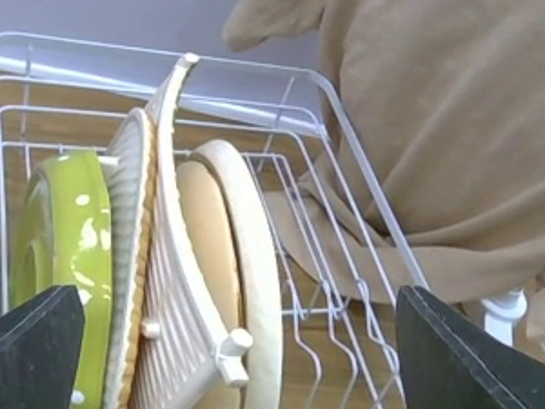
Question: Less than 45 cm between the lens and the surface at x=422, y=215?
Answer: No.

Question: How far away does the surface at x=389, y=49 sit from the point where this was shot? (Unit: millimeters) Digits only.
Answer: 575

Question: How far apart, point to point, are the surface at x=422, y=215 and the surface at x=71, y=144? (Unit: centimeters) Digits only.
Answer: 33

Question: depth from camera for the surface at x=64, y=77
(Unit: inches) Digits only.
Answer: 29

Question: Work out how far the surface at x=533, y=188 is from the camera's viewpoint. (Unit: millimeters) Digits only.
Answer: 486

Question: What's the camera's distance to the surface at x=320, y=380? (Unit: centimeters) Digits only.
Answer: 58

